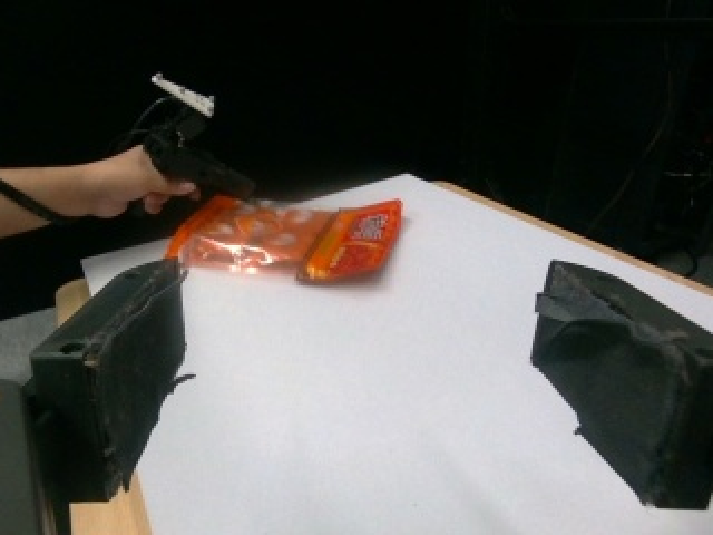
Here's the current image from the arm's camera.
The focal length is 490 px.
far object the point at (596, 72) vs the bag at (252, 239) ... The point at (596, 72).
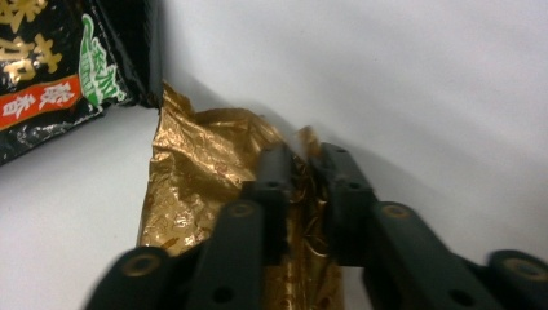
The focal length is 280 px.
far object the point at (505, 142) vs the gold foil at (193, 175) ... The point at (505, 142).
